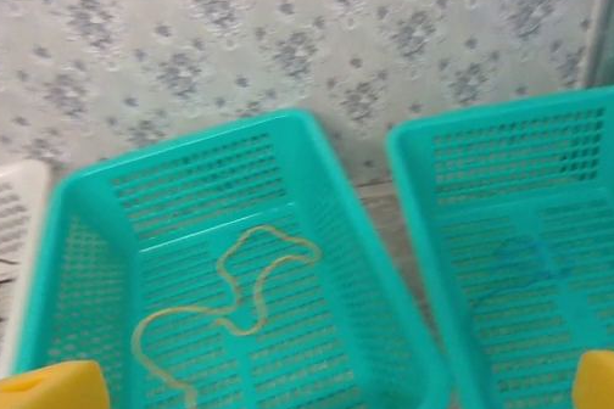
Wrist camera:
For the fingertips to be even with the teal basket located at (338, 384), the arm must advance 21.1 cm.
